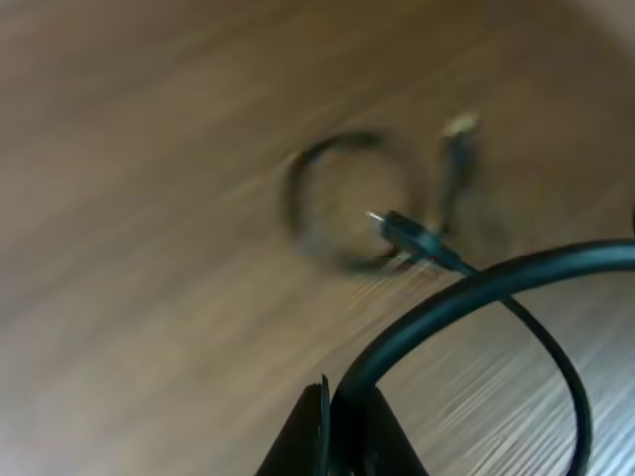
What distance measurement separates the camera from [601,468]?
0.980 feet

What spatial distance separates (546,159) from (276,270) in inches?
9.66

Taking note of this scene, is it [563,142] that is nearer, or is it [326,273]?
[326,273]

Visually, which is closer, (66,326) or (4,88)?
(66,326)

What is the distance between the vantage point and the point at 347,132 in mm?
378

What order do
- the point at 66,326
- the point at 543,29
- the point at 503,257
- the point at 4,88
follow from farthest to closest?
the point at 543,29
the point at 4,88
the point at 503,257
the point at 66,326

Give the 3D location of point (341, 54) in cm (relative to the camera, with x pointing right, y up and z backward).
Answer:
(2.2, 16.1, -40.4)

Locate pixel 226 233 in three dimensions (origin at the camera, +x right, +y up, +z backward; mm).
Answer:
(-66, 3, -343)

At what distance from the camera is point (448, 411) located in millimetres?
307

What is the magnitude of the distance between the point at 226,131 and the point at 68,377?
0.678 feet

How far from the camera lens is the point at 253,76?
0.391 m

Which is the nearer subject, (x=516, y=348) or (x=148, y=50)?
(x=516, y=348)

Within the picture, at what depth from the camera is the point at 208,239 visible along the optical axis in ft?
1.117

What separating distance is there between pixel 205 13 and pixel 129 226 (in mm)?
206

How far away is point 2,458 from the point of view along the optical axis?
287 mm

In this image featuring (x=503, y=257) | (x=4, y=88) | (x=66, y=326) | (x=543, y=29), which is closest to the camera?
(x=66, y=326)

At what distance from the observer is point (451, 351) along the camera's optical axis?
0.321 m

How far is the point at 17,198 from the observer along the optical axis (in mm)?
344

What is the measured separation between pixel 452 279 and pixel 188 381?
198mm

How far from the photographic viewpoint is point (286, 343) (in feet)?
1.042

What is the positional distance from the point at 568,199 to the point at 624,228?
5.0 centimetres

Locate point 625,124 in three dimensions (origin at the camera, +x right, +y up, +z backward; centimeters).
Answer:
(27.9, 10.3, -39.8)

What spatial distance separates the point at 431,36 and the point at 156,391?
372 millimetres
